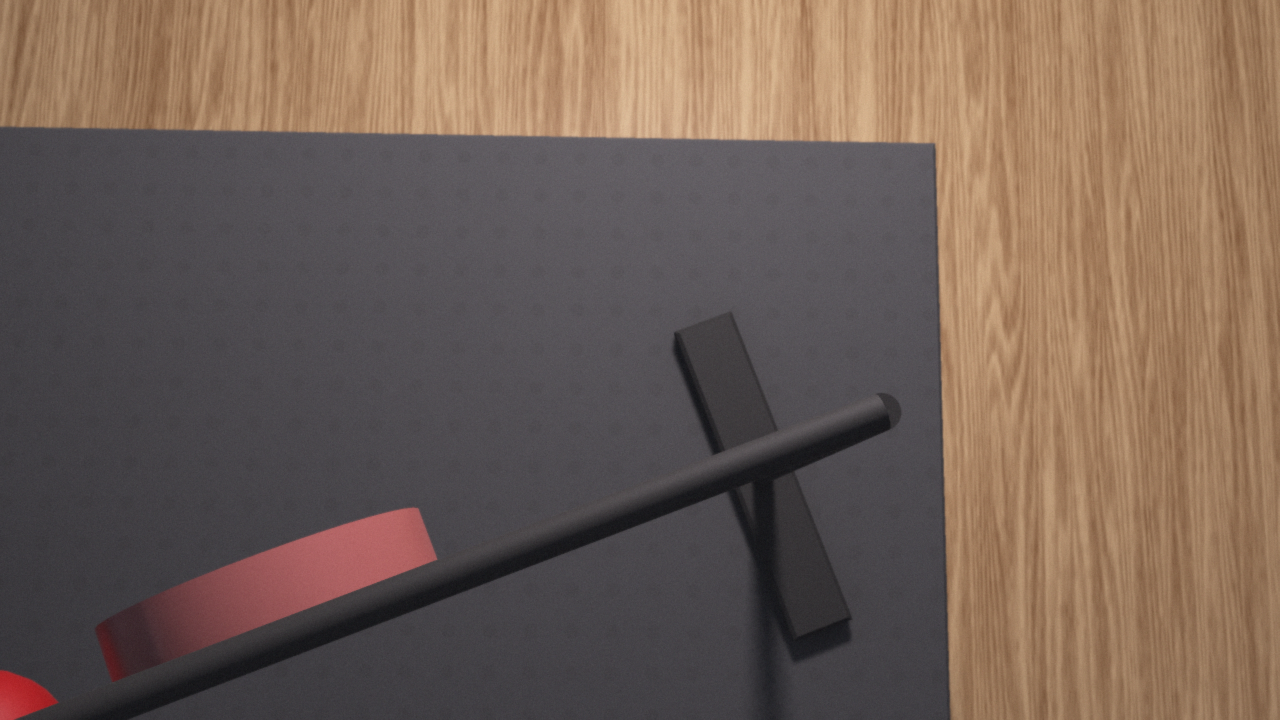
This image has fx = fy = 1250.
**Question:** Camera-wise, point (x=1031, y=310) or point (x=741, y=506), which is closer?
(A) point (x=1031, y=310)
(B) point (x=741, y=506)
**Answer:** (B)

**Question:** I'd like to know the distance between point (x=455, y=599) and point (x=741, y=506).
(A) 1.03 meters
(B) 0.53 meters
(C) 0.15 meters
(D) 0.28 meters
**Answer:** (C)

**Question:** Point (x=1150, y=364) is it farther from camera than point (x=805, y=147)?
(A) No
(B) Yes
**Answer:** (B)

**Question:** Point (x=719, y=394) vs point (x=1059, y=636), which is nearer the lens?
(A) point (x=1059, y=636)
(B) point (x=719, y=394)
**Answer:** (B)

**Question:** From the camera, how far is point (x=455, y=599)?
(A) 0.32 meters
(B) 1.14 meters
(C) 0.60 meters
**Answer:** (C)

